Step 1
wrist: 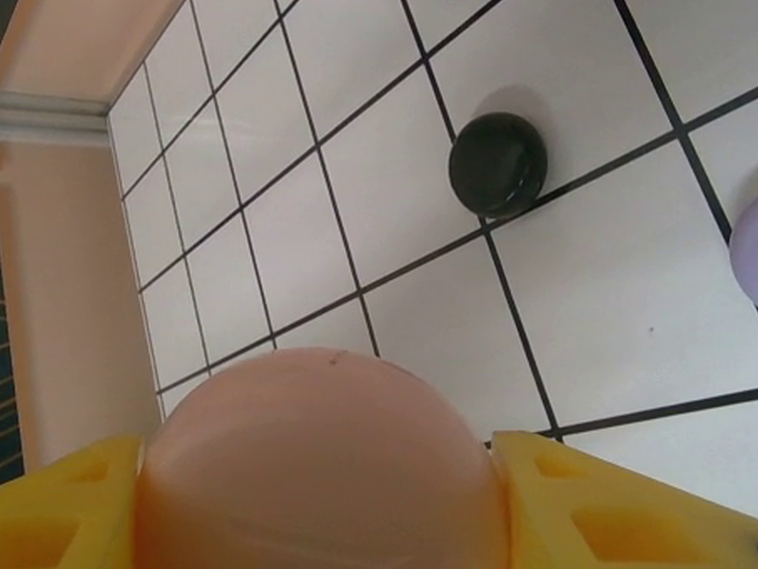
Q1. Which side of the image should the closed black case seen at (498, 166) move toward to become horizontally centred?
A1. left

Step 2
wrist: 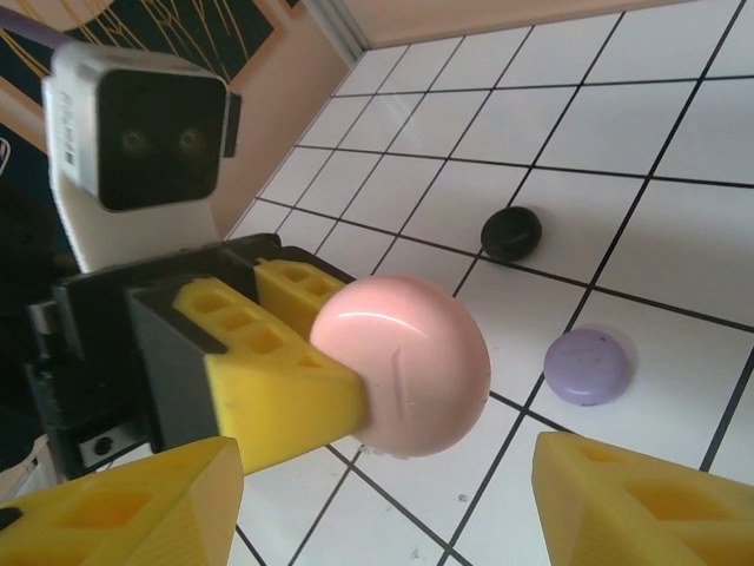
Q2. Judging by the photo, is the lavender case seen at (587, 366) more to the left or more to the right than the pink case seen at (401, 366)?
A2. right

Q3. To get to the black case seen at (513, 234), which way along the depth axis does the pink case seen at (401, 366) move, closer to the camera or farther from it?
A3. farther

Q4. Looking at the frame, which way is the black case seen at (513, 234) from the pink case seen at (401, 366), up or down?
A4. up

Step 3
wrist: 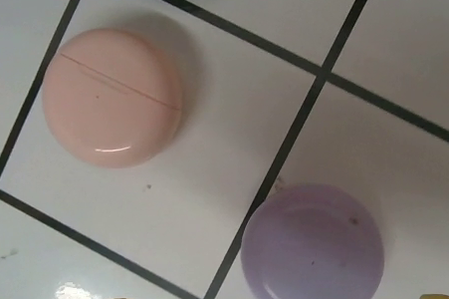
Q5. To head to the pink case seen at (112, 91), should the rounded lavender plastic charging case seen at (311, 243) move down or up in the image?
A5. up

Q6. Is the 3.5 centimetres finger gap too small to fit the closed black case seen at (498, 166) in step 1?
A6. yes

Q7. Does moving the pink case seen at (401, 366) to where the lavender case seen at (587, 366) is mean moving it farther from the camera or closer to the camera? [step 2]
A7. farther

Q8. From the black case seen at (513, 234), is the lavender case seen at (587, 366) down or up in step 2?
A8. down

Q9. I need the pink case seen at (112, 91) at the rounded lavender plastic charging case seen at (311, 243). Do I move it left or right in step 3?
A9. right

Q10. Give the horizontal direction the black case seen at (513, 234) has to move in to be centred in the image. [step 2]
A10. left

